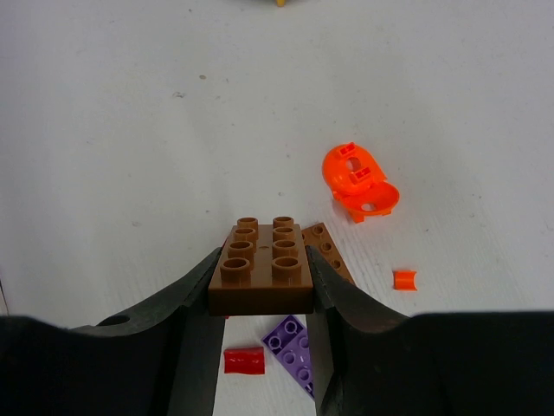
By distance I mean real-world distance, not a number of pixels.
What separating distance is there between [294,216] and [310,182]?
33mm

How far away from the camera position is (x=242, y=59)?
1.037 feet

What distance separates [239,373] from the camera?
0.262 meters

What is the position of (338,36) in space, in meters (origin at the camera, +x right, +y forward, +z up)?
(0.057, 0.324, 0.165)

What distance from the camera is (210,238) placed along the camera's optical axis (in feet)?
0.943

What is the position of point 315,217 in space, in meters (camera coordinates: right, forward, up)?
(0.031, 0.294, -0.006)

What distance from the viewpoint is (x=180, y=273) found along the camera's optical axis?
0.282 meters

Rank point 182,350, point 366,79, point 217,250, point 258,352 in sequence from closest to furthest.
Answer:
point 182,350
point 217,250
point 258,352
point 366,79

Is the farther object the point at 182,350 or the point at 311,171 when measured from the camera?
the point at 311,171

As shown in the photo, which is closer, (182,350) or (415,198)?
(182,350)

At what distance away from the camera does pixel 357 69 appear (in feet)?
1.048

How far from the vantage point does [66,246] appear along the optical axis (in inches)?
11.08

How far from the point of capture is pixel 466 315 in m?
0.034

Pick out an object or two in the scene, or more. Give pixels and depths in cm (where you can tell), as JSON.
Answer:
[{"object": "brown studded brick", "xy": [264, 259], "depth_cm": 12.7}, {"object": "flat brown plate", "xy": [328, 250]}, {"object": "purple plate", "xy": [293, 347], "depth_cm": 25.8}]

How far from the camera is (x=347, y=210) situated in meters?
0.286

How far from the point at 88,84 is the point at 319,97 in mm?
210

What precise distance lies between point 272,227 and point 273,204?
0.431 feet

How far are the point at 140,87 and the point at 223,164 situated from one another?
0.346ft
